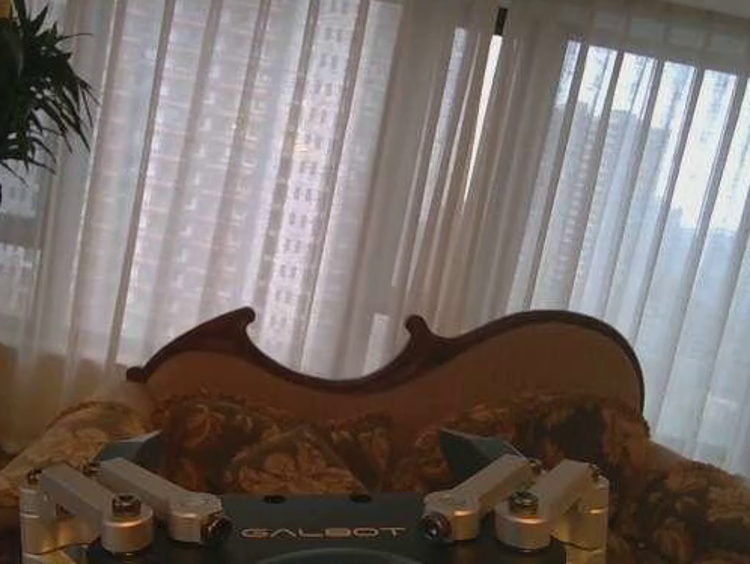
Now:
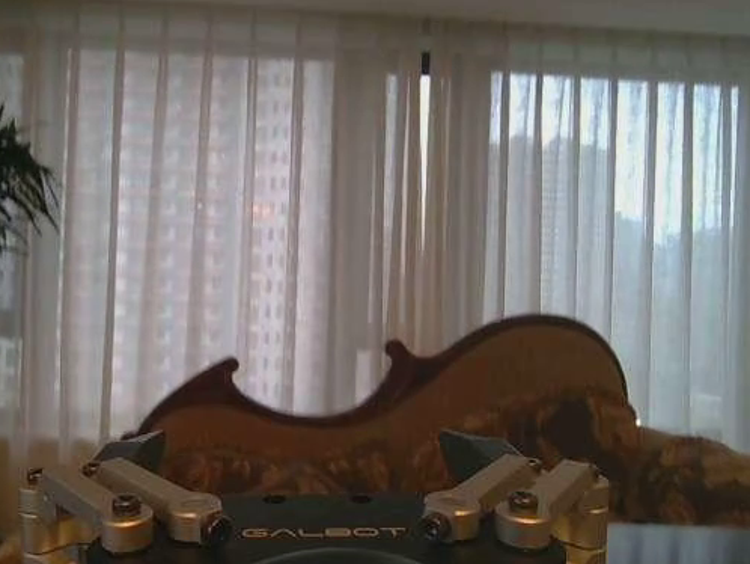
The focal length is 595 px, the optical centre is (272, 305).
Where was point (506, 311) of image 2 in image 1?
[534, 301]
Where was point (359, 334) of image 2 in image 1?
[380, 294]
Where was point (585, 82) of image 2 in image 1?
[669, 66]
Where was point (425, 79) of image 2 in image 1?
[497, 37]
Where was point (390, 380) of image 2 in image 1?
[405, 356]
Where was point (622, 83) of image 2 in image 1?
[709, 73]
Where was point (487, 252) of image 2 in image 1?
[526, 234]
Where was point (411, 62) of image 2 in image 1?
[486, 17]
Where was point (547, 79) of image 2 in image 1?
[628, 57]
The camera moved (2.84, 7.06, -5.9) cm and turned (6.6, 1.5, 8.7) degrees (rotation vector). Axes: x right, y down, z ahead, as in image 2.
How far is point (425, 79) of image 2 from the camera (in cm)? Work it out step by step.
Match in image 1: (497, 37)
Lens distortion: small
Corrected for the turn = (497, 37) rotated by (-6.6, -1.5, -8.7) degrees = (434, 90)
Disparity in y = 90 - 79 = 11 px
Pixels from centre = 90 - 305 = -215 px
Depth = (focal length * move down - pixels from centre * move ahead) / disparity = (595 * 7.06 - (-215) * (-5.9)) / 11 = (4200.7 - 1268.5) / 11 = 2932.2 / 11 = 266.6 cm
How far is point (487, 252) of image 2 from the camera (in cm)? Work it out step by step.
Match in image 1: (526, 234)
Lens distortion: small
Corrected for the turn = (526, 234) rotated by (-6.6, -1.5, -8.7) degrees = (497, 267)
Disparity in y = 267 - 252 = 15 px
Pixels from centre = 267 - 305 = -38 px
Depth = (focal length * move down - pixels from centre * move ahead) / disparity = (595 * 7.06 - (-38) * (-5.9)) / 15 = (4200.7 - 224.2) / 15 = 3976.5 / 15 = 265.1 cm
